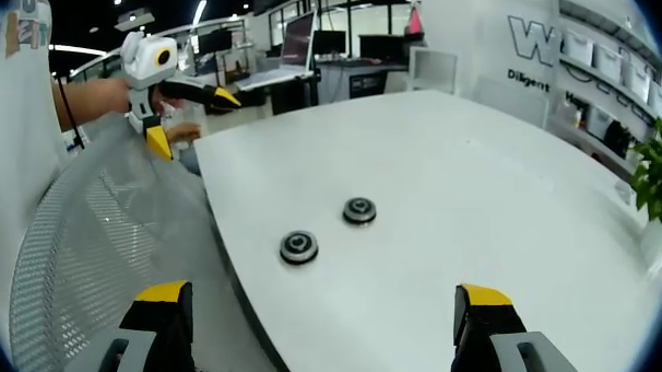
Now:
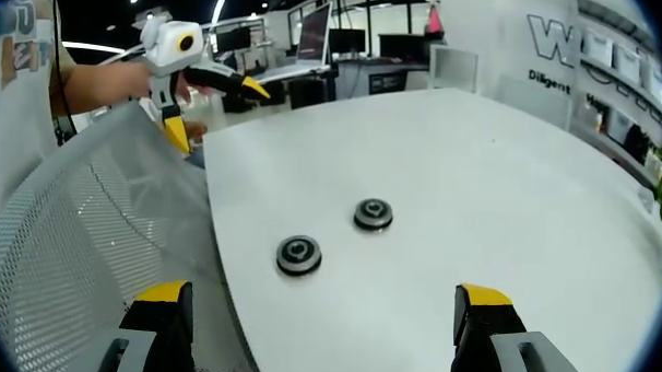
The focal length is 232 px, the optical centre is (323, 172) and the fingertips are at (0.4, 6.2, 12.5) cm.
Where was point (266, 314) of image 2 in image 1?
[275, 299]
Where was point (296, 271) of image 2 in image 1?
[297, 261]
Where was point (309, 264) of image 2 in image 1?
[308, 254]
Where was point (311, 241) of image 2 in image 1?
[309, 235]
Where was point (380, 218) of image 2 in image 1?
[365, 214]
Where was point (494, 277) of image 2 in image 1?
[482, 275]
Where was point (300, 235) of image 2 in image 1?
[300, 230]
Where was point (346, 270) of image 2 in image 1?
[341, 262]
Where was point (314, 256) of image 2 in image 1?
[311, 248]
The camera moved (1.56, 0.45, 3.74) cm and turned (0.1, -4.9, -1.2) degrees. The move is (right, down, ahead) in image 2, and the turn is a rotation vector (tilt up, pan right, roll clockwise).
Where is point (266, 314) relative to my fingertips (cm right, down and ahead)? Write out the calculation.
Same point in image 1: (275, 299)
Lens distortion: too large to triangulate
Depth by eye: about 16.6 cm
Right of the camera: about -4.9 cm
Down from the camera: about 12.1 cm
Offset = (right, down, depth) - fingertips = (-4.9, 12.1, 16.6) - (0.4, 6.2, 12.5) = (-5.3, 5.9, 4.1) cm
If I closed now, would that point be between the fingertips? no
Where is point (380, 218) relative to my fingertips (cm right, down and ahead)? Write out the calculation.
Same point in image 1: (365, 214)
Lens distortion: small
With the camera's turn undone = (365, 214) rotated by (-0.1, 4.9, 1.2) degrees = (385, 216)
Parallax in x = 385 - 380 = 5 px, too small to triangulate
Depth by eye: about 23.7 cm
Right of the camera: about 6.0 cm
Down from the camera: about 4.9 cm
Offset = (right, down, depth) - fingertips = (6.0, 4.9, 23.7) - (0.4, 6.2, 12.5) = (5.6, -1.3, 11.2) cm
If I closed now, would that point be between the fingertips? no
